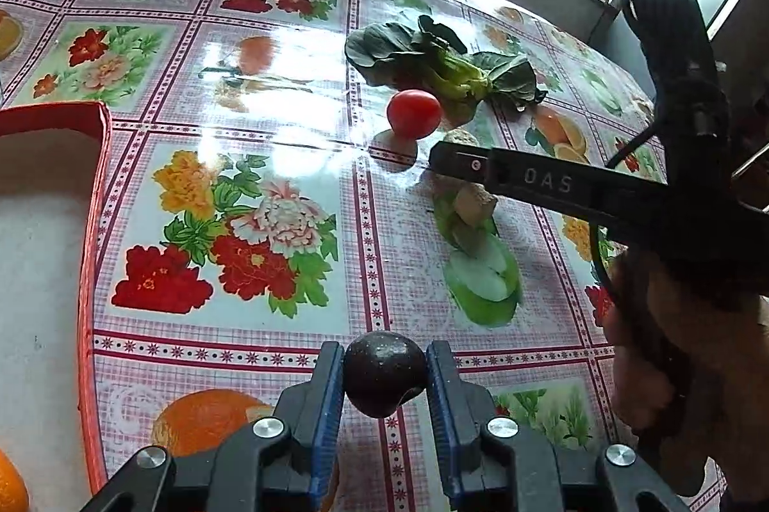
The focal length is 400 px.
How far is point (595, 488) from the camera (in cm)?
6.0
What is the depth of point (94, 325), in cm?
11.8
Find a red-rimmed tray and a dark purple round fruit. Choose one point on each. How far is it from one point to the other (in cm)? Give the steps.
Red-rimmed tray: at (88, 228), depth ≈ 10.8 cm
Dark purple round fruit: at (384, 372), depth ≈ 11.4 cm
Offset across the image ≈ 11.1 cm
Depth offset = 11.4 - 10.8 = 0.6 cm
Straight-line distance = √(offset across the image² + depth offset²) = √(11.1² + 0.6²) = 11.1 cm
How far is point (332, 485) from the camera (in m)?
0.119
